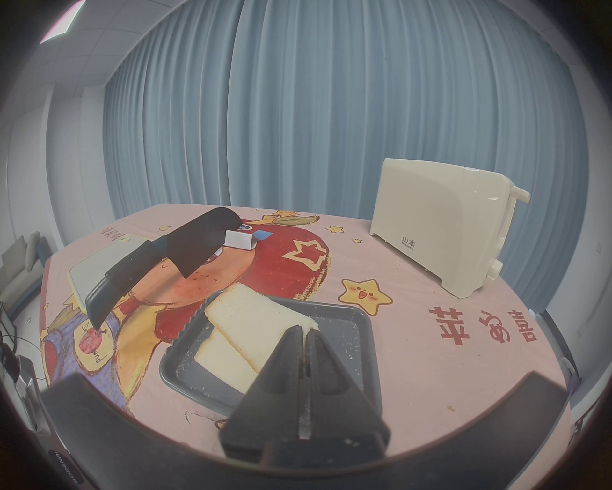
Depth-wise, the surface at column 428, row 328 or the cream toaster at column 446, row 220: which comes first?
The surface at column 428, row 328 is in front.
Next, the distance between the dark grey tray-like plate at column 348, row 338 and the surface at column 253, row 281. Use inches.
About 5 inches.
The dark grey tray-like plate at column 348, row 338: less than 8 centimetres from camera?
Nope
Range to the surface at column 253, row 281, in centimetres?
20 centimetres from the camera.
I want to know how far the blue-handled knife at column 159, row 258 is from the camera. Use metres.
Approximately 0.15 metres.
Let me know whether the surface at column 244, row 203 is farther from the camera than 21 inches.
Yep
